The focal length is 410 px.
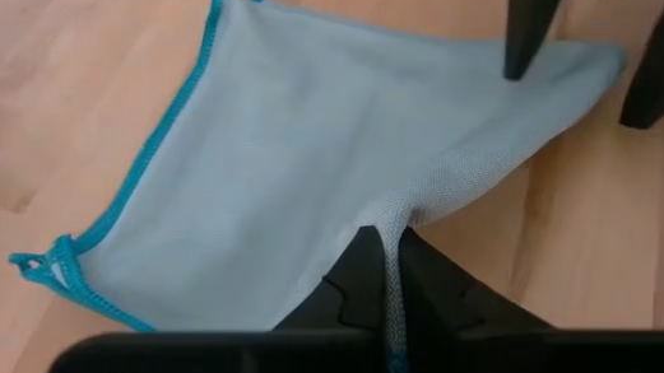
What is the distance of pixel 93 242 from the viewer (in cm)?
19.4

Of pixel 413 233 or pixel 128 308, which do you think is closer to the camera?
pixel 413 233

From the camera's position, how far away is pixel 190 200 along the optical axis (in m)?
0.192

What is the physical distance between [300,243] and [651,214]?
13.7 cm

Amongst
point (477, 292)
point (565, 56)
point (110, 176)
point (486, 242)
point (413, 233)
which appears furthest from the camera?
point (110, 176)

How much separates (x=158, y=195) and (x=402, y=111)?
0.121 metres

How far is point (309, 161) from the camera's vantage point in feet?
0.615

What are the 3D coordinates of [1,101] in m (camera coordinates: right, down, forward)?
(-0.203, -0.053, 0.258)

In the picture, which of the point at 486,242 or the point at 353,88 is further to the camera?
the point at 353,88

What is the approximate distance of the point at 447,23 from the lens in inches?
8.23

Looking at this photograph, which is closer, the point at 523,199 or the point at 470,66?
the point at 523,199

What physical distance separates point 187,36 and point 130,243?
0.129 meters

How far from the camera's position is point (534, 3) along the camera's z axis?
0.137 meters

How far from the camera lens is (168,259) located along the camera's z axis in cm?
18.2

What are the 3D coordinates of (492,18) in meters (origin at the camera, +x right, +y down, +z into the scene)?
(0.082, -0.086, 0.204)

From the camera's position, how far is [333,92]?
0.660 feet

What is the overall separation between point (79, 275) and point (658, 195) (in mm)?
241

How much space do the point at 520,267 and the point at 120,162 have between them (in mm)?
197

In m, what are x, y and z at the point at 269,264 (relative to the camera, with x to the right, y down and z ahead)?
(-0.026, 0.032, 0.173)

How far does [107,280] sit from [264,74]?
0.399 feet

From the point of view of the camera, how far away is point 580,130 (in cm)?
17.0

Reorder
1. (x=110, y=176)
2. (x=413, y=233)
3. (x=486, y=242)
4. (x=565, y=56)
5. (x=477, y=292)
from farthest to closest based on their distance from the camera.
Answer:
(x=110, y=176) > (x=565, y=56) > (x=486, y=242) > (x=413, y=233) > (x=477, y=292)

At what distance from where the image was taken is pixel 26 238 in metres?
0.210
